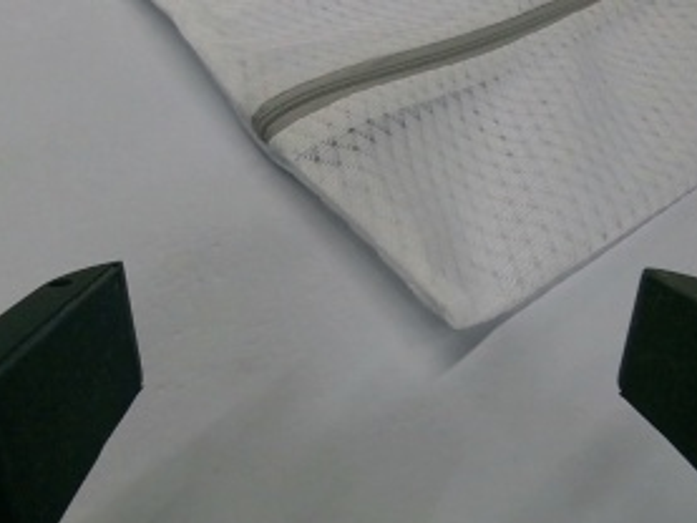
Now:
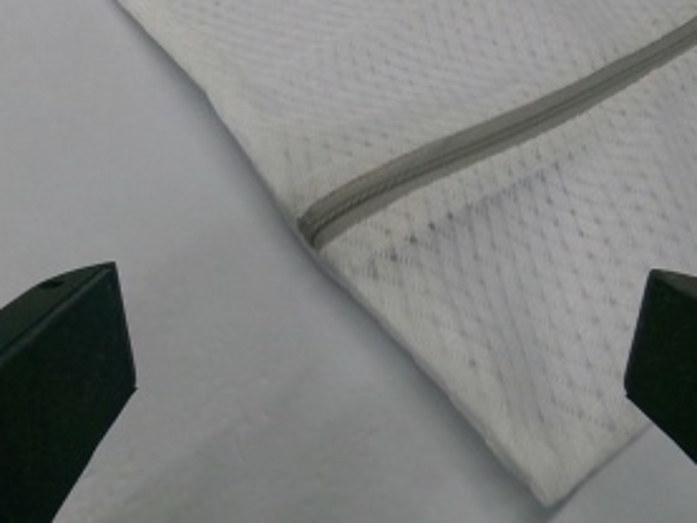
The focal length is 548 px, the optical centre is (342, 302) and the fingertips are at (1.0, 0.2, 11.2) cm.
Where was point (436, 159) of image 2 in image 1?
[376, 71]
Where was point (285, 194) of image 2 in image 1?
[240, 96]
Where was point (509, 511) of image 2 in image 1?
[427, 346]
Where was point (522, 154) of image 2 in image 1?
[453, 72]
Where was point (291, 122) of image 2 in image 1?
[248, 42]
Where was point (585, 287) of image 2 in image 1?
[503, 178]
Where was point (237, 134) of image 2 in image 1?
[199, 50]
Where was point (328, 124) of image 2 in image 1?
[281, 44]
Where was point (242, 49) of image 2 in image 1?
out of view
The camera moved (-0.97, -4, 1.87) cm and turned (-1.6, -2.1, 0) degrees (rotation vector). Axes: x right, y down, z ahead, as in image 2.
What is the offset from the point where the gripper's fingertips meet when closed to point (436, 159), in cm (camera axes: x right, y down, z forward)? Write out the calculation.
In image 1: (376, 71)
Lens distortion: small
Without the rotation = (376, 71) rotated by (1.6, 2.1, 0) degrees = (397, 52)
Disparity in y = 52 - 159 = -107 px
Pixels from centre = 52 - 302 = -250 px
Depth = (focal length * move down - pixels from centre * move ahead) / disparity = (548 * (-4) - (-250) * 1.87) / (-107) = (-2192 - (-467.5)) / (-107) = -1724.5 / (-107) = 16.1 cm
Right of the camera = (x - centre x) * depth / focal length = (436 - 342) * 16.1 / 548 = 2.8 cm
Down from the camera = (y - centre y) * depth / focal length = (159 - 302) * 16.1 / 548 = -4.2 cm
From the fingertips = (right, down, depth) - fingertips = (2.8, -4.2, 16.1) - (1.0, 0.2, 11.2) = (1.8, -4.4, 4.9) cm
Between the fingers? no
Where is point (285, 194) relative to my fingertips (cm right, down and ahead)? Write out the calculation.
In image 1: (240, 96)
Lens distortion: small
Without the rotation = (240, 96) rotated by (1.6, 2.1, 0) degrees = (260, 80)
Disparity in y = 80 - 194 = -114 px
Pixels from centre = 80 - 302 = -222 px
Depth = (focal length * move down - pixels from centre * move ahead) / disparity = (548 * (-4) - (-222) * 1.87) / (-114) = (-2192 - (-415.14)) / (-114) = -1776.86 / (-114) = 15.6 cm
Right of the camera = (x - centre x) * depth / focal length = (285 - 342) * 15.6 / 548 = -1.6 cm
Down from the camera = (y - centre y) * depth / focal length = (194 - 302) * 15.6 / 548 = -3.1 cm
From the fingertips = (right, down, depth) - fingertips = (-1.6, -3.1, 15.6) - (1.0, 0.2, 11.2) = (-2.6, -3.3, 4.4) cm
Between the fingers? no
